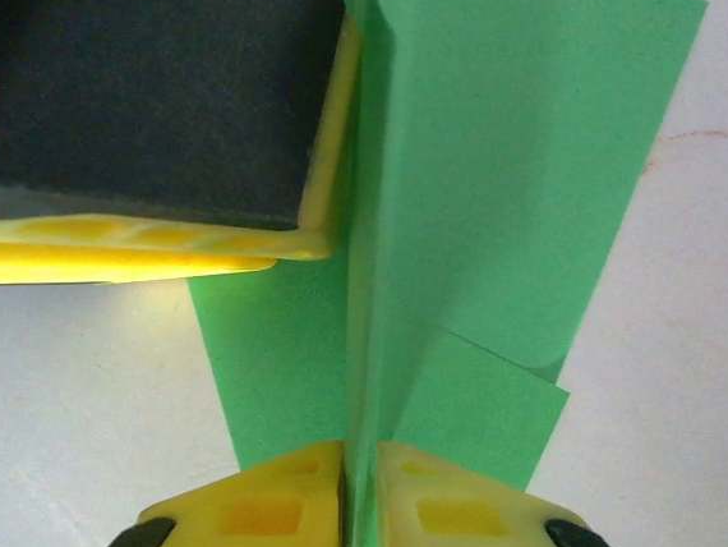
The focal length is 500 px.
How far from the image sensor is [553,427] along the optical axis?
4.20 inches

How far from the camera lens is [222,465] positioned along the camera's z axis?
0.343 ft

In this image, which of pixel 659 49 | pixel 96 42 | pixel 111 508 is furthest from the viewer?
pixel 659 49

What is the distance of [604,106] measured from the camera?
12.1 cm

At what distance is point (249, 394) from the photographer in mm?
108

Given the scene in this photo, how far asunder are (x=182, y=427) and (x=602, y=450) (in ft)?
0.29

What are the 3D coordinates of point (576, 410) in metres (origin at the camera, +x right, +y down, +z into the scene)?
(0.045, 0.029, 0.107)

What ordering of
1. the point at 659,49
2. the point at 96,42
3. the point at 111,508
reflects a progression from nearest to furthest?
the point at 96,42
the point at 111,508
the point at 659,49

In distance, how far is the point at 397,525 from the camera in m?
0.06

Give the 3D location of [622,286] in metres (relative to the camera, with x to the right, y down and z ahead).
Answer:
(0.058, 0.003, 0.113)

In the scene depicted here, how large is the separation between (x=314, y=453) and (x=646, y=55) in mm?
121

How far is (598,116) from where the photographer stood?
0.397 ft

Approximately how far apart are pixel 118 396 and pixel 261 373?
32 mm

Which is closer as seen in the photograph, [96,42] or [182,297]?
[96,42]

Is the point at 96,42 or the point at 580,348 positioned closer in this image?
the point at 96,42

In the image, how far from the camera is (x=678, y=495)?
103 millimetres

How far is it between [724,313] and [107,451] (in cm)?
13.9

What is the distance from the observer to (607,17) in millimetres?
125

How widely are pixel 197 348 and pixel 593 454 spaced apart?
8.8 cm

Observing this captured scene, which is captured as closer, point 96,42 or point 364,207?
point 96,42

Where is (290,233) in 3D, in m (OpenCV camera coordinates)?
(-0.009, -0.005, 0.062)

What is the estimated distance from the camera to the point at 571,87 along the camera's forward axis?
122 mm

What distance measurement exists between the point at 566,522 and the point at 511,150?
3.26 inches
